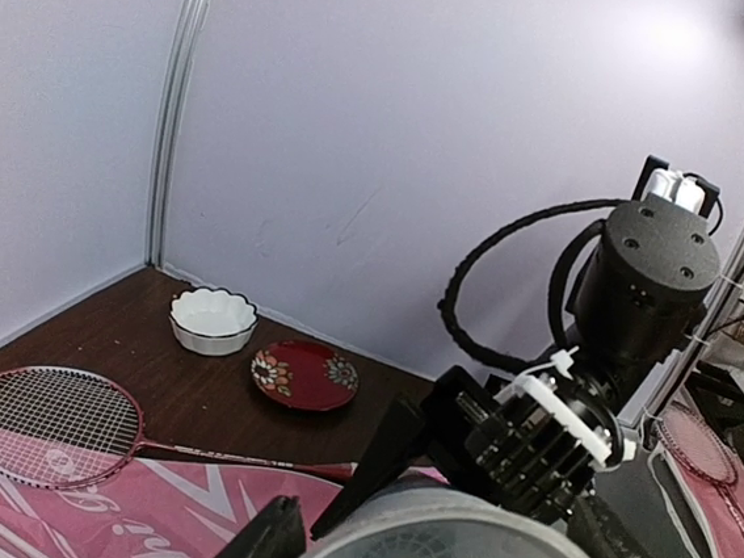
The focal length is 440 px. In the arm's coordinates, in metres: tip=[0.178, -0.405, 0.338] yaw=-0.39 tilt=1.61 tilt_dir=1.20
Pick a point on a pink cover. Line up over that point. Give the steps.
Pink cover: pixel (133, 535)
Spot straight below the gripper: below the image
Gap right in the image ≈ -0.196 m
Gap up in the image ≈ 0.125 m
Image right, in the arm's axes = (cos(yaw), sin(yaw)) = (cos(-0.39), sin(-0.39)) = (0.925, -0.380)
Image up, in the arm's axes = (-sin(yaw), cos(yaw)) = (0.380, 0.925)
Move = gap right * image right + gap up * image up = -0.196 * (0.925, -0.380) + 0.125 * (0.380, 0.925) = (-0.134, 0.190) m
Goal = tip + move = (0.178, -0.405) + (-0.134, 0.190) = (0.044, -0.215) m
Length of the move = sqrt((-0.134)^2 + 0.190^2) = 0.232 m
Lined up already (within 0.02 m)? 0.232 >= 0.02, so no
